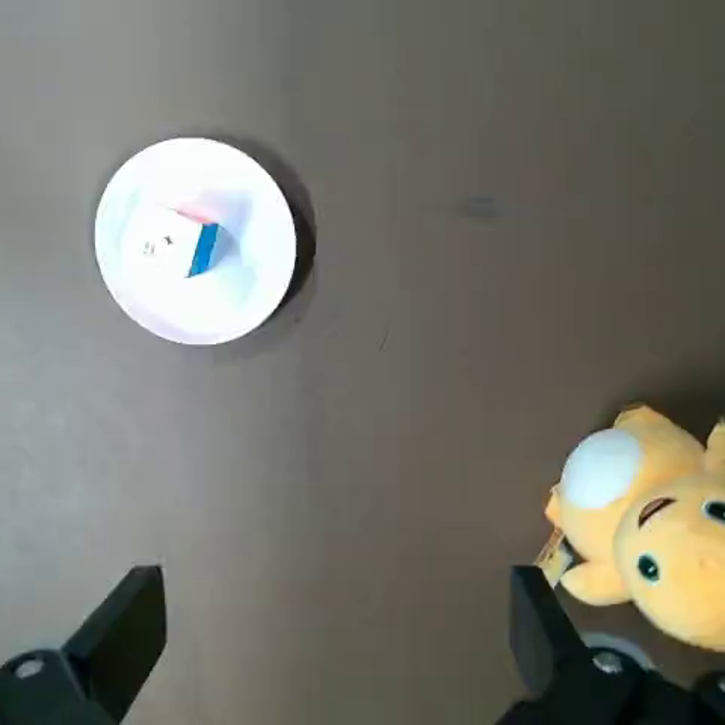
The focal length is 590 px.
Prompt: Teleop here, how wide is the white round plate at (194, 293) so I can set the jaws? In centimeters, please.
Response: Around 18.8 centimeters, I'd say.

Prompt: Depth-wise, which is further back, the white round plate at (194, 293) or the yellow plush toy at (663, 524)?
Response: The white round plate lies farther out.

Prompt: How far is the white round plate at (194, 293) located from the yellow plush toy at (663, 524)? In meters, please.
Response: ~0.435 meters

